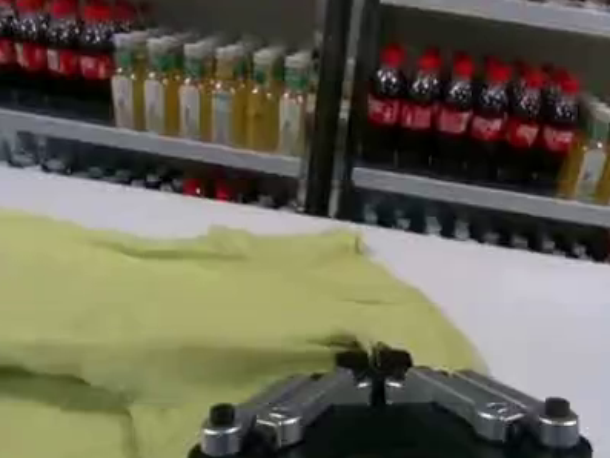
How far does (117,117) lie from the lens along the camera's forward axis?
116.5cm

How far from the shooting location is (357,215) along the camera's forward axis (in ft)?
4.151

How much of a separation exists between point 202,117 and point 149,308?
0.807m

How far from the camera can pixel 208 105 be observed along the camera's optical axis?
1121 mm

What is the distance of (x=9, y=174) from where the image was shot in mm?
620

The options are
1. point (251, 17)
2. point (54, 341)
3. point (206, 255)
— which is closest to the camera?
point (54, 341)

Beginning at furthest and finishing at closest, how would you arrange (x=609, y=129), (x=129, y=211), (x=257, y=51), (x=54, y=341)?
(x=257, y=51) → (x=609, y=129) → (x=129, y=211) → (x=54, y=341)

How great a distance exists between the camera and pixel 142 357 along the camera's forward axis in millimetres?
326

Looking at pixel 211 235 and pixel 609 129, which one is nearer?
pixel 211 235

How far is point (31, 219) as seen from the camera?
0.508 m

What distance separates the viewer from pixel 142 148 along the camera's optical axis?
1.158 m

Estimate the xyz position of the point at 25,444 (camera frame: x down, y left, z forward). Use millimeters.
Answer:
(107, 138, 262)

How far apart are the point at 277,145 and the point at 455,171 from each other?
384 millimetres

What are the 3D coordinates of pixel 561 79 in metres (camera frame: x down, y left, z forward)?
(-0.304, -0.519, 0.990)

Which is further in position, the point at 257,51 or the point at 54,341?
the point at 257,51

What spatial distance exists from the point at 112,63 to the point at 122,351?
96.3 centimetres

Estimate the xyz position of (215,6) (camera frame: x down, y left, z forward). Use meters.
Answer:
(-0.553, 0.218, 1.327)

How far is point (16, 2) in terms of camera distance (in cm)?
118.2

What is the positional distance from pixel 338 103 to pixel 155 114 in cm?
42.4

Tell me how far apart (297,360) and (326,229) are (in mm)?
242

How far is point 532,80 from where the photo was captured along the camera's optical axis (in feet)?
3.215

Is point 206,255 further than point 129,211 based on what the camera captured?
No

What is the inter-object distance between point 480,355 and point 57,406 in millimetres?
273
